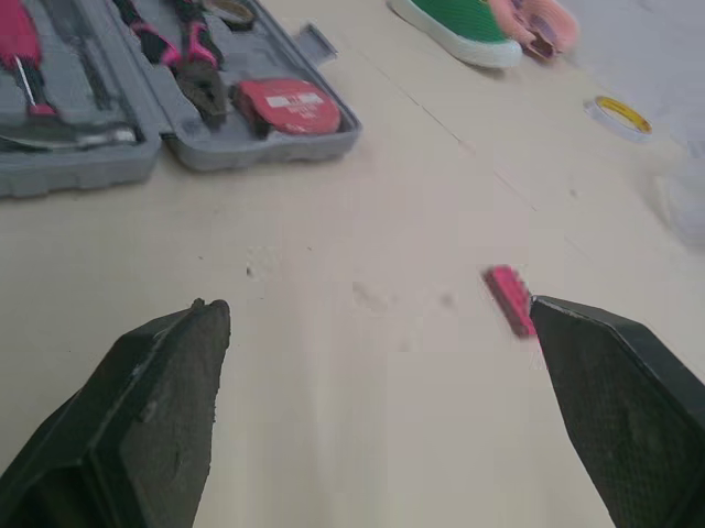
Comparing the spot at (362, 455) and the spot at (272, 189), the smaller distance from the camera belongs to the spot at (362, 455).
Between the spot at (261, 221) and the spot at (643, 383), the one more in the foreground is the spot at (643, 383).
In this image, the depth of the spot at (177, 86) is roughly 244 millimeters.
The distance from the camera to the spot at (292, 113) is 258 millimeters.
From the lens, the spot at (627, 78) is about 608 millimeters away.
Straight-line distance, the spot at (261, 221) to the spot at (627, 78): 634 millimeters.
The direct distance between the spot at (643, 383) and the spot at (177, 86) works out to 259 millimeters.
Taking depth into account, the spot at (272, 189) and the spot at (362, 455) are 145 millimeters apart.
